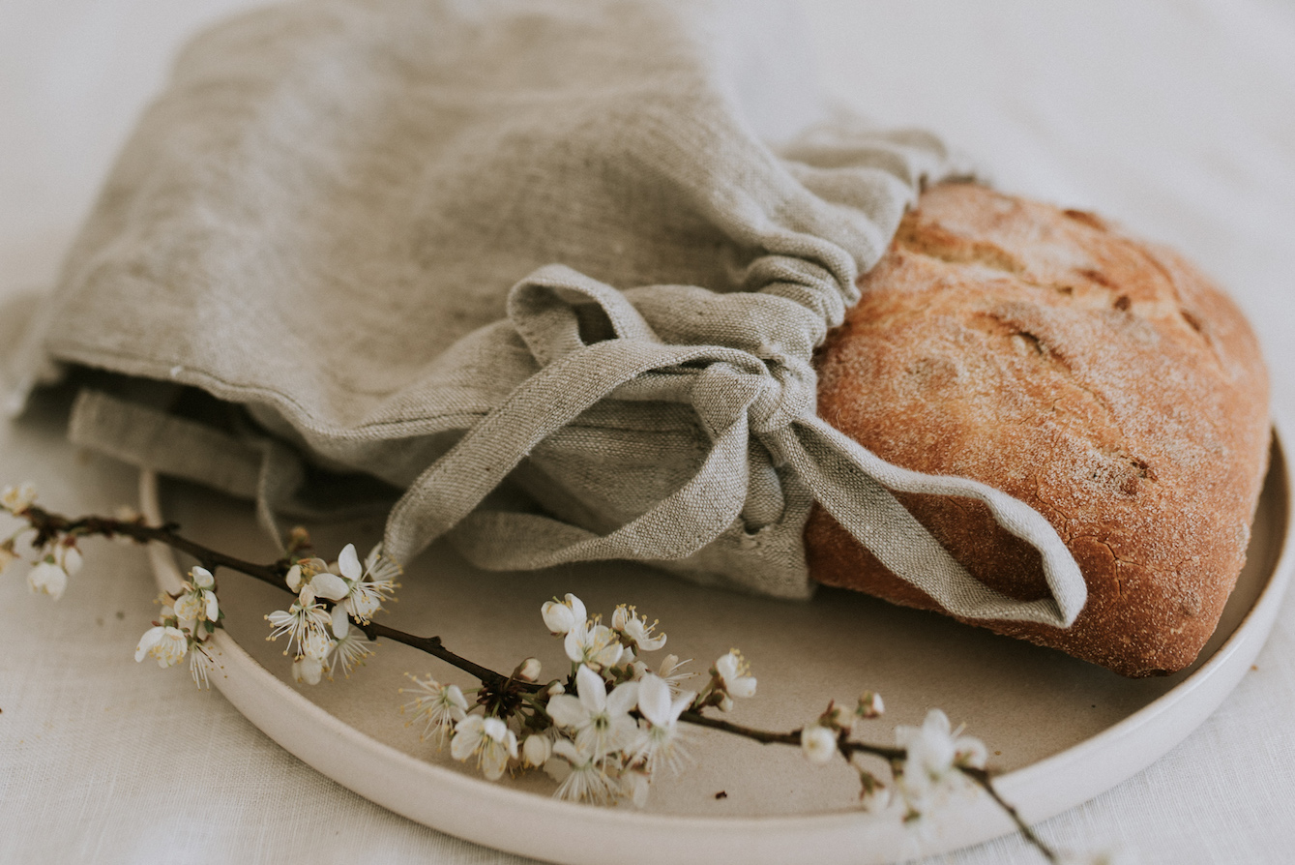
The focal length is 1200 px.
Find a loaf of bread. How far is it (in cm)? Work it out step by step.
Location: (1054, 417)
Opposite edges: (895, 238), (1225, 600)
Span in pixels = sqrt((1225 - 895)**2 + (600 - 238)**2) = 490 px
Physical span ~ 12.2 cm
Depth = focal length * physical span / span in pixels = 1200 * 12.2 / 490 = 29.9 cm
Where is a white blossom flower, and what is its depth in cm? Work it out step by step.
Location: (934, 759)
Opposite edges: (909, 808), (959, 727)
Span in pixels = sqrt((959 - 909)**2 + (808 - 727)**2) = 95 px
Physical span ~ 1.8 cm
Depth = focal length * physical span / span in pixels = 1200 * 1.8 / 95 = 22.7 cm
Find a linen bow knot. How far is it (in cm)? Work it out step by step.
Location: (733, 473)
Opposite edges: (511, 395), (1070, 555)
Span in pixels = sqrt((1070 - 511)**2 + (555 - 395)**2) = 581 px
Physical span ~ 13.8 cm
Depth = focal length * physical span / span in pixels = 1200 * 13.8 / 581 = 28.5 cm
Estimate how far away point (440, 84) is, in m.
0.432
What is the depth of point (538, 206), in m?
0.355
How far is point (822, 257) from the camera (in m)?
0.308
